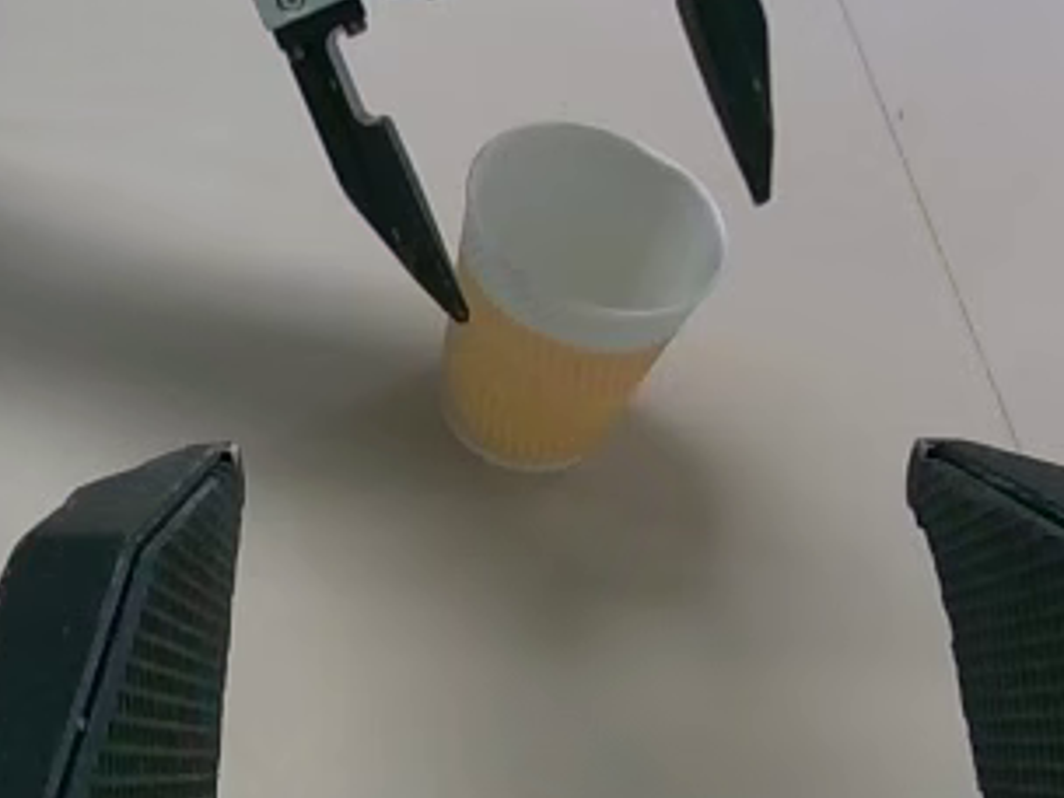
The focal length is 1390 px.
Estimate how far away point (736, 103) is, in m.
0.322
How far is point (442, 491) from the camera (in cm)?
39.8
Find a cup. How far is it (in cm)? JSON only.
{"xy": [589, 236], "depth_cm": 39.2}
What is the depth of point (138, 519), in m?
0.082
